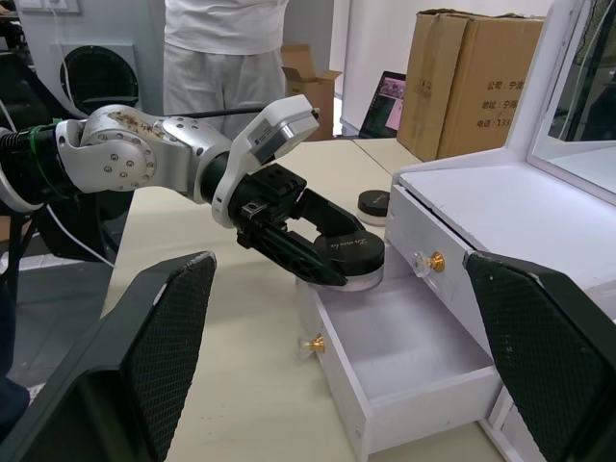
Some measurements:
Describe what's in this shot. A white robot arm with a black gripper holds a round black-lidded jar over an open white drawer on a pale table, with a person in white and cardboard boxes behind.
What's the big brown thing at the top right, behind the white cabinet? a cardboard box
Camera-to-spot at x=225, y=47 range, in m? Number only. 1.029
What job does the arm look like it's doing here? It looks like the arm is moving a black-lidded jar into or out of an open white drawer.
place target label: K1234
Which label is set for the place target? The place target label is K1234.
